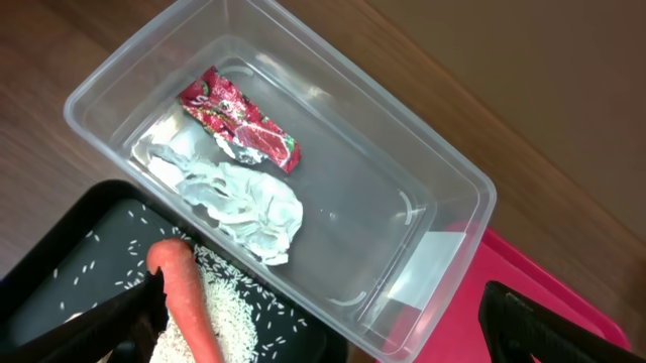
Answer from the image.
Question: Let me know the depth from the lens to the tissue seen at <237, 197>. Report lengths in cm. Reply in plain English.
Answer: It's 31.0 cm away.

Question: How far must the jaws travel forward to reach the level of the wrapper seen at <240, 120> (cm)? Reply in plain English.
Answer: Approx. 26.8 cm.

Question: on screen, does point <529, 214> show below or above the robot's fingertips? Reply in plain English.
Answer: In the shot, point <529, 214> is above the robot's fingertips.

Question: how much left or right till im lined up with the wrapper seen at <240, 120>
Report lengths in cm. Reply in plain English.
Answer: Maybe 8.8 cm left.

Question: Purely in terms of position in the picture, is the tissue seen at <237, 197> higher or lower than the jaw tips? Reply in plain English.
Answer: In the picture, the tissue seen at <237, 197> appears higher than the jaw tips.

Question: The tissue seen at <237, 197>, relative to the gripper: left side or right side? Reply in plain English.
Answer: My answer: left.

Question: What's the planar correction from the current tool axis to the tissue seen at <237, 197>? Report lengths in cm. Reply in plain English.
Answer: You'd move 8.1 cm left and 7.7 cm down.

